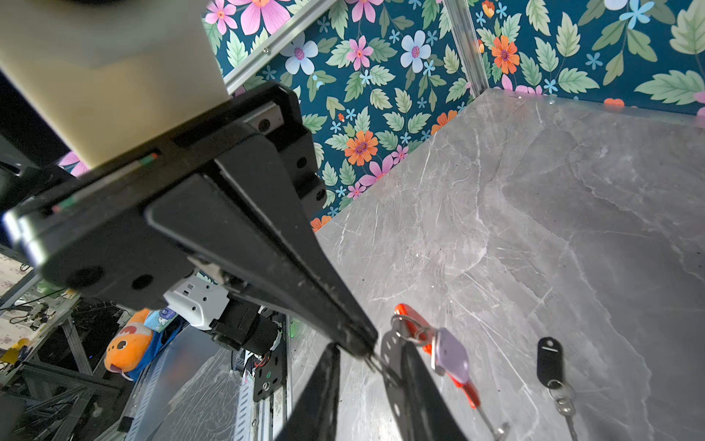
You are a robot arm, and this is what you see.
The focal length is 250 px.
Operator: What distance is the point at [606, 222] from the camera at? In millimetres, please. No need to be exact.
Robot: 321 mm
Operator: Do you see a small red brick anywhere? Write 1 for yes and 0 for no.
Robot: 0
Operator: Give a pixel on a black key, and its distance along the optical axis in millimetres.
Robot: [549, 363], 265 mm
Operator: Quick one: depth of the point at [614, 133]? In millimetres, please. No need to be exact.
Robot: 391 mm
